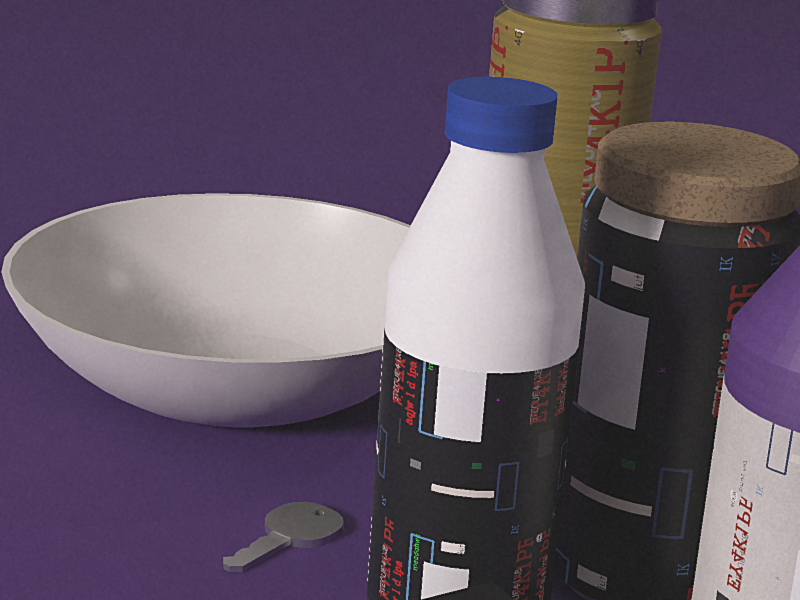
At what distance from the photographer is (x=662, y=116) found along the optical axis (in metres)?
1.149

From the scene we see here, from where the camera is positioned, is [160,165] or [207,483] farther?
[160,165]

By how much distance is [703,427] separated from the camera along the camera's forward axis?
1.763 feet

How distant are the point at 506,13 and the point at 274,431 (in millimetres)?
227

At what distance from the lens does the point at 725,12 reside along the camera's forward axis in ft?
4.823

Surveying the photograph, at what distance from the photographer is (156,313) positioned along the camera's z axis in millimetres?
756

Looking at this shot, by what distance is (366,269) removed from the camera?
0.768 m

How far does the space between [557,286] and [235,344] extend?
0.288 metres

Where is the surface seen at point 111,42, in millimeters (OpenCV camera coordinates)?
(-203, -181, 1239)

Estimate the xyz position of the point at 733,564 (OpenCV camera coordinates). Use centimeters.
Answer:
(9.5, 7.5, 49.9)

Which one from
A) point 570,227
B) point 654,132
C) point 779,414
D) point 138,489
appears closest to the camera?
point 779,414

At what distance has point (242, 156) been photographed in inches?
39.70

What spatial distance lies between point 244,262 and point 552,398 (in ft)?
1.023

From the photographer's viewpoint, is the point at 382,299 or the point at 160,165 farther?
the point at 160,165

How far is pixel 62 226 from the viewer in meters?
0.741

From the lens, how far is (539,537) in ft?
1.672

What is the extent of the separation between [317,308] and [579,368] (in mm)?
234
